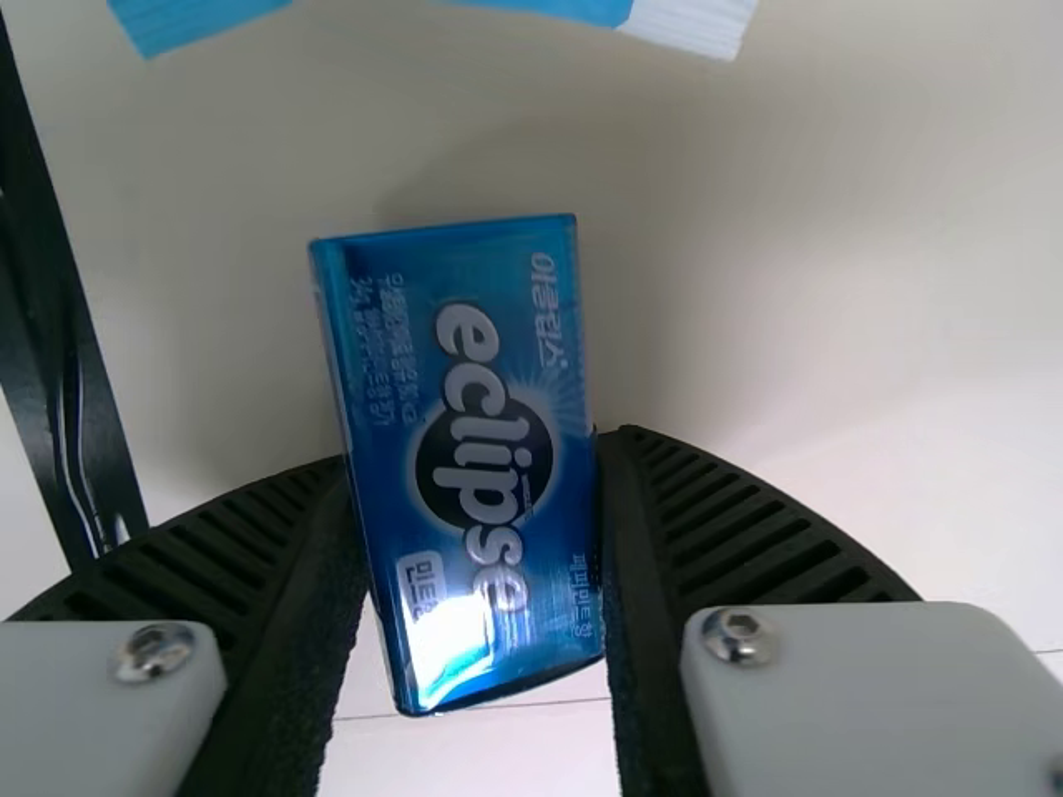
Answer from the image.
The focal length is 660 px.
Does the width of the blue box exceed 8 centimetres? Return a boolean.
=> false
Work out how long the blue box is. (Unit: cm)
=> 7.2 centimetres
